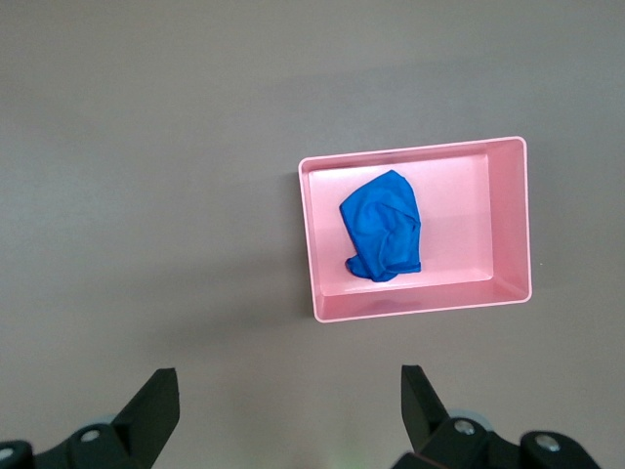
[INFO] the blue cloth wad at [383, 227] length: 0.169 m
[INFO] the blue cloth wad at [383, 227] real width: 0.117 m
[INFO] estimated depth of the blue cloth wad at [383, 227]: 0.617 m
[INFO] the pink bin at [513, 225] depth estimate: 0.568 m
[INFO] straight-line distance the pink bin at [513, 225] to the blue cloth wad at [383, 227]: 0.195 m
